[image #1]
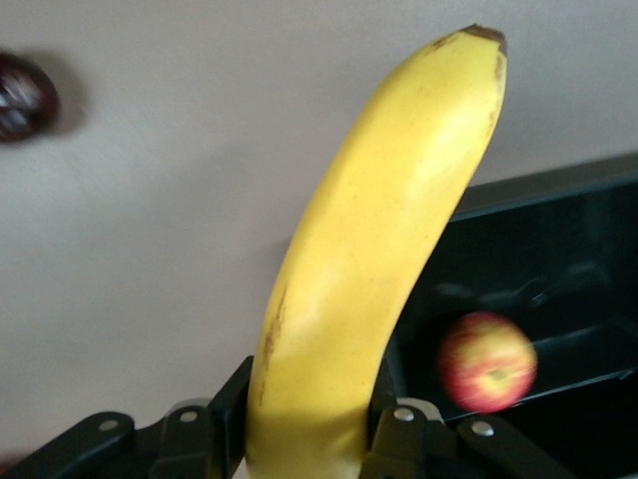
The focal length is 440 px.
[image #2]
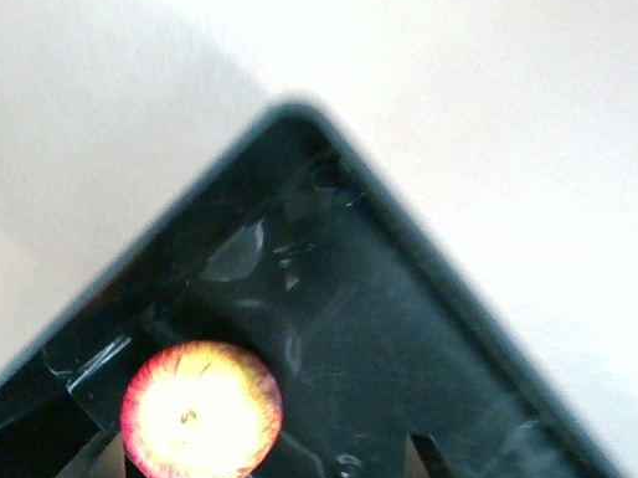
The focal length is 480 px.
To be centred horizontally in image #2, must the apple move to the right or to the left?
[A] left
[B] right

B

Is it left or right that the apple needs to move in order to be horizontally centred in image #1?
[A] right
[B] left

B

